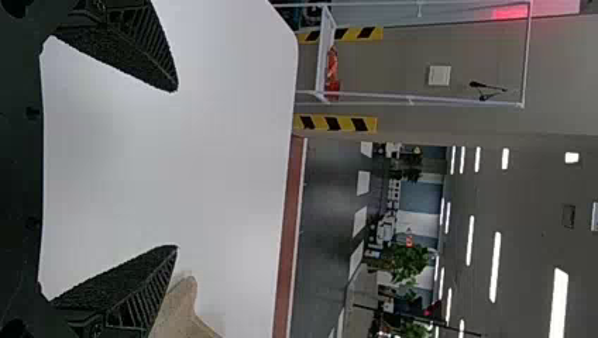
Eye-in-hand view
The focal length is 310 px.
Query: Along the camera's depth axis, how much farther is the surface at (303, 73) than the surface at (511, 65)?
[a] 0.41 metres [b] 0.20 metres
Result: a
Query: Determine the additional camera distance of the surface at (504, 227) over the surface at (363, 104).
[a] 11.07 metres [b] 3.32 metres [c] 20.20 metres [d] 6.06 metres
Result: b
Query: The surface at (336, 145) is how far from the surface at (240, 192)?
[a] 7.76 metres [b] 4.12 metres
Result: b
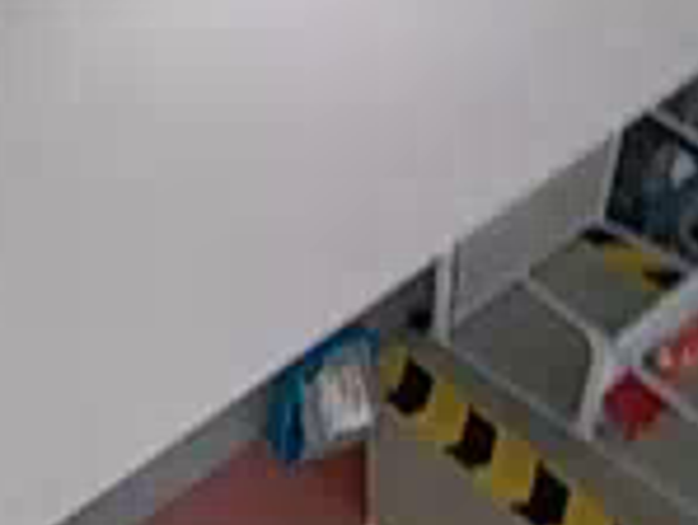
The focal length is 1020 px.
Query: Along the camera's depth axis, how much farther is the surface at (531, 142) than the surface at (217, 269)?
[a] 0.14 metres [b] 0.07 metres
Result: a
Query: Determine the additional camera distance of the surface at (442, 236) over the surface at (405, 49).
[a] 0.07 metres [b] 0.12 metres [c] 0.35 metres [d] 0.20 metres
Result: b
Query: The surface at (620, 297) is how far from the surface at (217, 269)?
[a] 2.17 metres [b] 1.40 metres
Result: a
